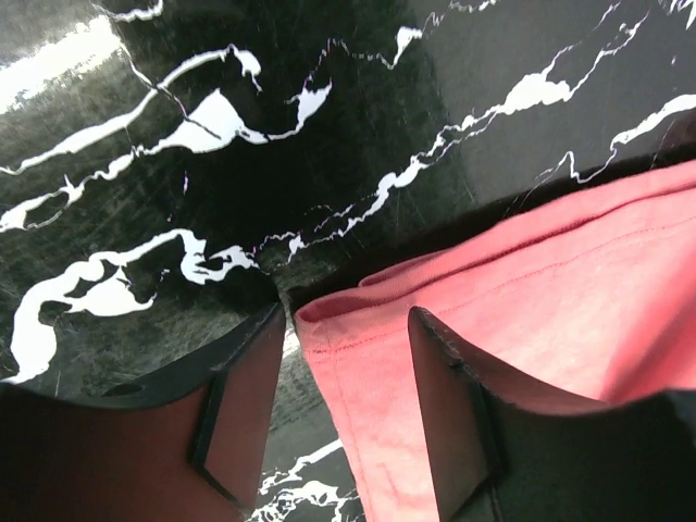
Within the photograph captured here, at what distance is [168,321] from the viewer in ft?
0.459

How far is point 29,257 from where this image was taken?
119mm

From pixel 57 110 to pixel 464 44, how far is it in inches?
4.61

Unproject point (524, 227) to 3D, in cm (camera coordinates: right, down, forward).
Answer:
(6.7, -1.4, 16.1)

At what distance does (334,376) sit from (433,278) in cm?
5.3

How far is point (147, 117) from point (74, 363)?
0.083 m

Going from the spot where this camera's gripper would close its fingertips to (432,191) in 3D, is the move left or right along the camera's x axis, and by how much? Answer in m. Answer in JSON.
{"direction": "right", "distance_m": 0.031}

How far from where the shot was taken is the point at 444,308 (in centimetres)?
16.4

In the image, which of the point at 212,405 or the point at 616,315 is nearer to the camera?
the point at 212,405

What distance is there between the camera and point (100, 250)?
12.4 cm

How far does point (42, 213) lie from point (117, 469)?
3.54 inches

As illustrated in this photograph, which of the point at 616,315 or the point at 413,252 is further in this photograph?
the point at 616,315

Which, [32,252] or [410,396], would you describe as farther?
[410,396]

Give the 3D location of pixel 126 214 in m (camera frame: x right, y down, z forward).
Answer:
(-0.065, -0.015, 0.122)

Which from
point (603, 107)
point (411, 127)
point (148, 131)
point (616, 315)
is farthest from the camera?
point (616, 315)

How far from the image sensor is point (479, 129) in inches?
5.75

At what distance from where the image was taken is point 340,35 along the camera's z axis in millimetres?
120

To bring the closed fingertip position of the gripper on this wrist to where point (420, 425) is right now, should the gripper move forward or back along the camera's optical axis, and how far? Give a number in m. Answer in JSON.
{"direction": "forward", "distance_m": 0.044}

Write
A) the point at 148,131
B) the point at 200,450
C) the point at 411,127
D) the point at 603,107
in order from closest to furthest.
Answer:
the point at 200,450 < the point at 148,131 < the point at 411,127 < the point at 603,107

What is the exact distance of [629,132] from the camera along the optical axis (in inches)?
6.61

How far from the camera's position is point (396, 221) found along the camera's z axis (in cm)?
15.1

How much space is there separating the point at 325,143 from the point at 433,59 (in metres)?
0.042

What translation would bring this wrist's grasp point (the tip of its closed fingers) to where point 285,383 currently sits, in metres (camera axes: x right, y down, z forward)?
(-0.023, 0.027, 0.018)

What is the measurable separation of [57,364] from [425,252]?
0.131m

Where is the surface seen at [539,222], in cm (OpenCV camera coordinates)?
(7.3, -1.6, 16.2)

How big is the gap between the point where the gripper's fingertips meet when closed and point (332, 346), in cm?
1.1

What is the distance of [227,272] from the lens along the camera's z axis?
0.139 meters
